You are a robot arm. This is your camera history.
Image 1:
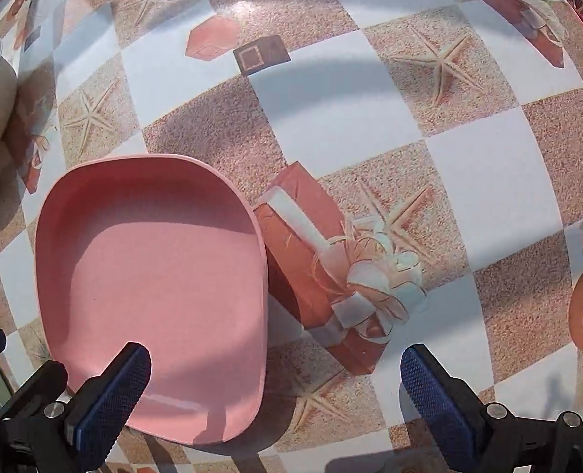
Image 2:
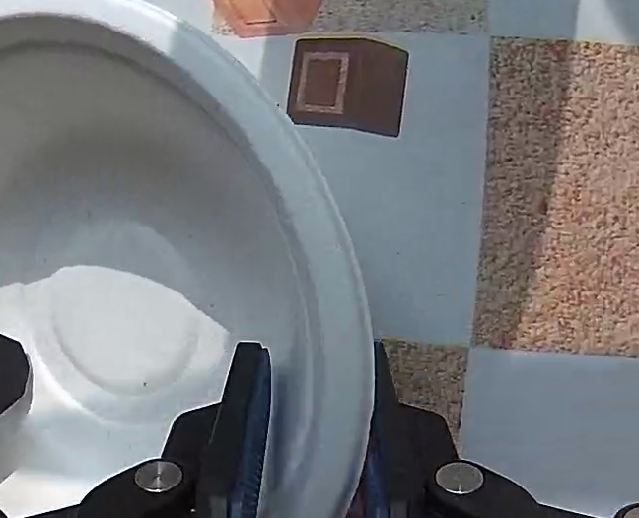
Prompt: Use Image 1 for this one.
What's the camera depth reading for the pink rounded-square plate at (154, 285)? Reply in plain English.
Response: 148mm from the camera.

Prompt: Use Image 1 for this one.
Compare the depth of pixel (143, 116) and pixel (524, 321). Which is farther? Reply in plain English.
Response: Pixel (143, 116).

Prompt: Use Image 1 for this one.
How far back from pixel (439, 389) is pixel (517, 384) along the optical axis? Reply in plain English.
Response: 40mm, approximately.

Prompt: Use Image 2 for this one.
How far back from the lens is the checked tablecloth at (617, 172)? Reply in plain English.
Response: It's 114mm away.

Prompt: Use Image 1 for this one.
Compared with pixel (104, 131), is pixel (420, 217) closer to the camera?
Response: yes

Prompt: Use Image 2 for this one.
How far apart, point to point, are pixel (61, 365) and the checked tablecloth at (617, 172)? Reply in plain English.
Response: Approximately 136mm.

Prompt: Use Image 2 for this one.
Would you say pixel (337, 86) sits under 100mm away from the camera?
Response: no

